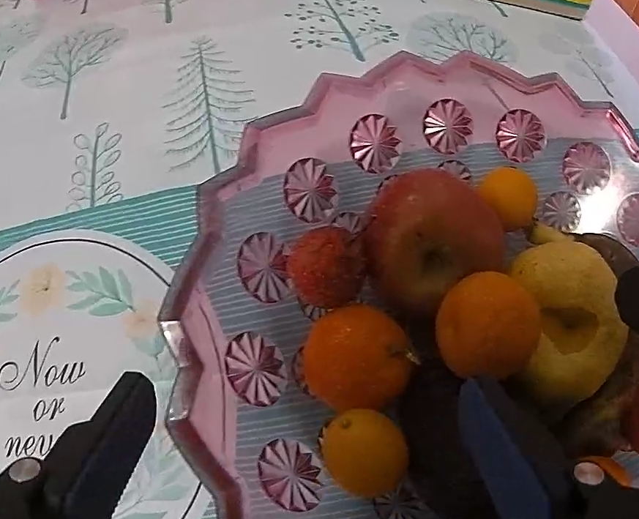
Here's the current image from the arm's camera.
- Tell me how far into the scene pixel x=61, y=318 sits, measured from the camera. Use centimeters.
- 21.7 cm.
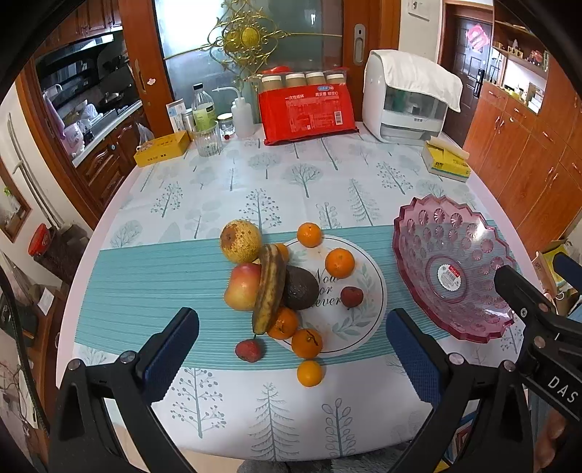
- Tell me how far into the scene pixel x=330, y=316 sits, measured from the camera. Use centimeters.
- 30.7 cm.
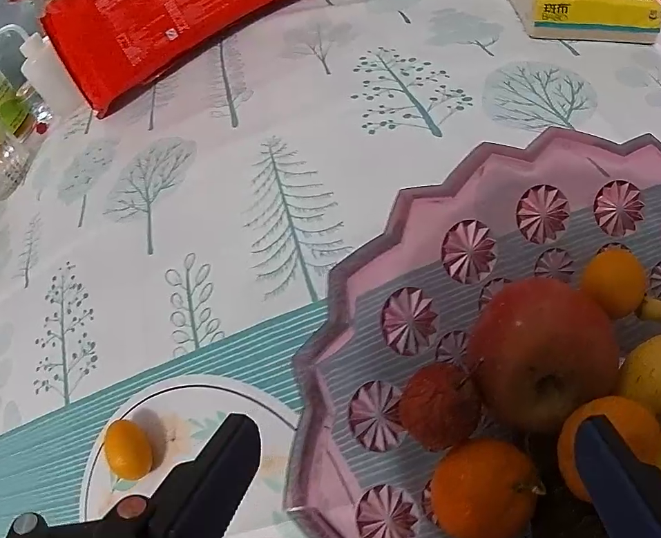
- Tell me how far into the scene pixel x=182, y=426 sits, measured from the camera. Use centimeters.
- 23.2 cm.
